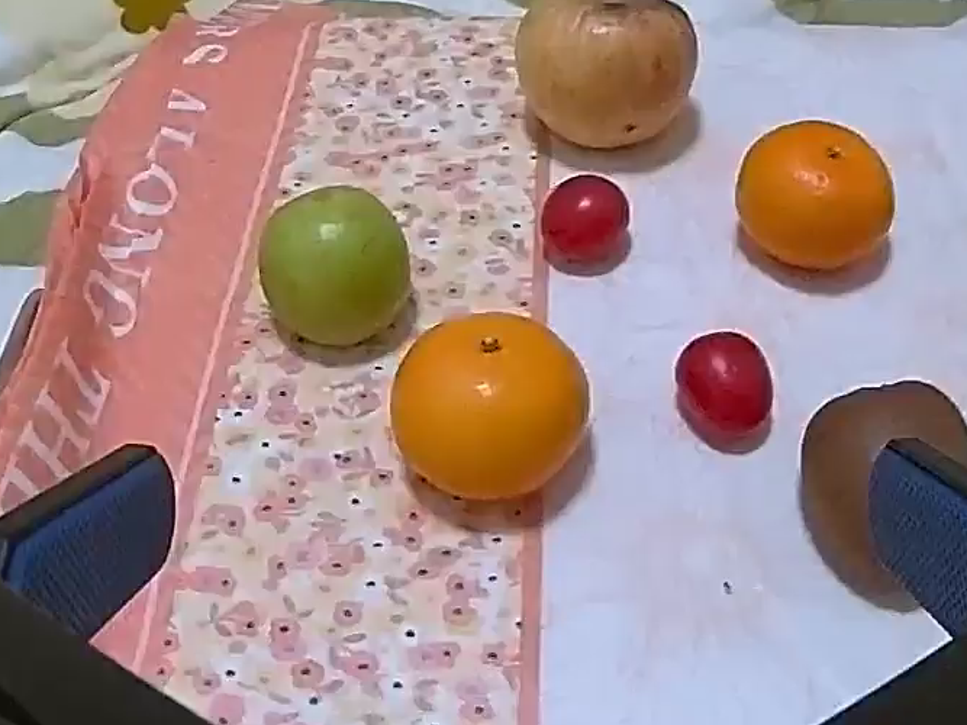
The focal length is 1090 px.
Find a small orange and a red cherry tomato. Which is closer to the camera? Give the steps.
Small orange: at (814, 187), depth ≈ 36.8 cm
Red cherry tomato: at (718, 377), depth ≈ 32.9 cm
Comparison: 32.9 < 36.8
Answer: red cherry tomato
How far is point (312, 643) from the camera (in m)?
0.287
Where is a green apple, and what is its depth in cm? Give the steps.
Position in the image: (331, 267)
Opposite edges: (309, 191), (359, 341)
Apparent span = √((359 − 309)² + (341 − 191)²) = 158 px
Real span ≈ 5.2 cm
Distance from the camera = focal length × real span / apparent span = 1090 × 5.2 / 158 = 35.9 cm
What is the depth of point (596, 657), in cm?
28.3
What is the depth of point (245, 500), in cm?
32.1
